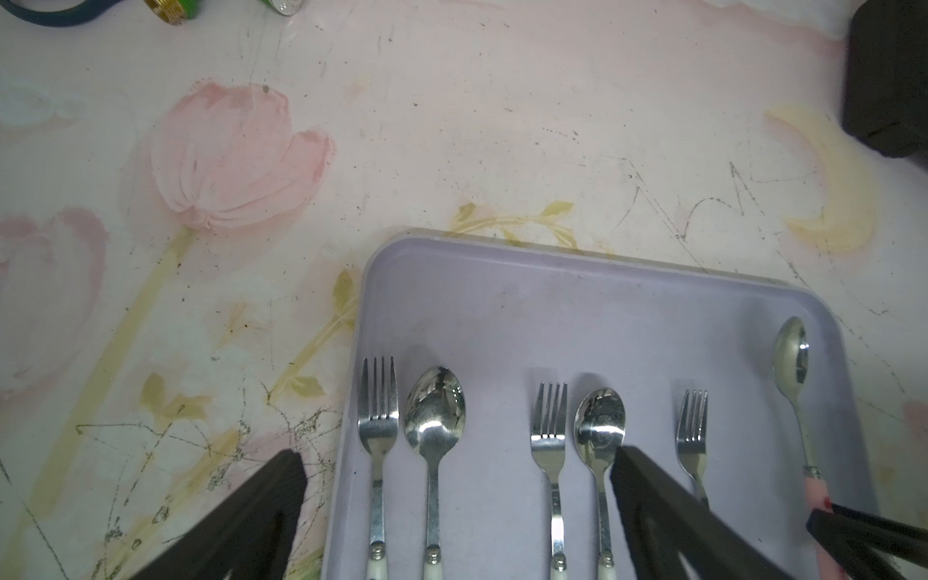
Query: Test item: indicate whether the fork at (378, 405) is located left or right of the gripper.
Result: For the fork at (378, 405), it's left.
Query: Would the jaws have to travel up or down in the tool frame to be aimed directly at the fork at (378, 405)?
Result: Go down.
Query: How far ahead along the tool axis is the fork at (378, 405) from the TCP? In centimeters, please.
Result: The fork at (378, 405): 8.5 centimeters.
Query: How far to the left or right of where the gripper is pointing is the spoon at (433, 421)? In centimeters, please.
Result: About 1.5 centimeters left, I think.
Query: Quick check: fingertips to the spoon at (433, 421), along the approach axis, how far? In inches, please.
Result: 2.9 inches ahead.
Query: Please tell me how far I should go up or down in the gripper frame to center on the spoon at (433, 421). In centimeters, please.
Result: It's 6.7 centimeters down in the gripper's frame.
